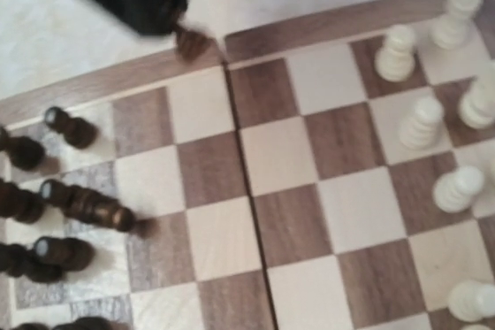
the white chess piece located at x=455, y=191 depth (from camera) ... 0.16 m
